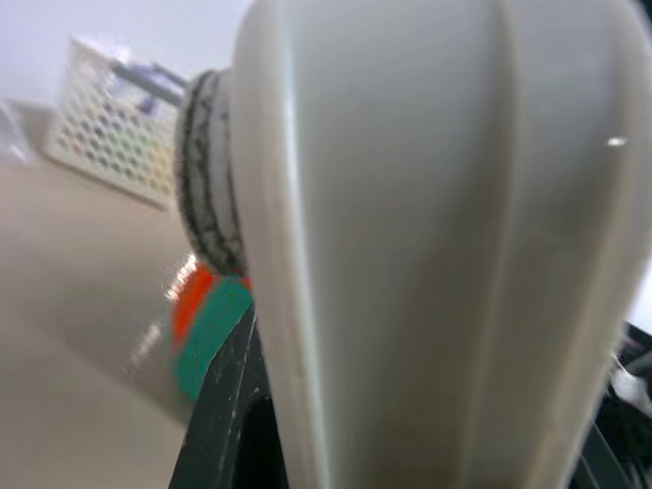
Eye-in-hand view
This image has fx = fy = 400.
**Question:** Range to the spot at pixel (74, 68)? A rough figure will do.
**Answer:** Maybe 436 mm.

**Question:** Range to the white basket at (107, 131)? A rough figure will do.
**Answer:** Maybe 459 mm.

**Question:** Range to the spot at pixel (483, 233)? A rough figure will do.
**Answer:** Maybe 55 mm.

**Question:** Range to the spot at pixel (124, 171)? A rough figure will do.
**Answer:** Maybe 481 mm.

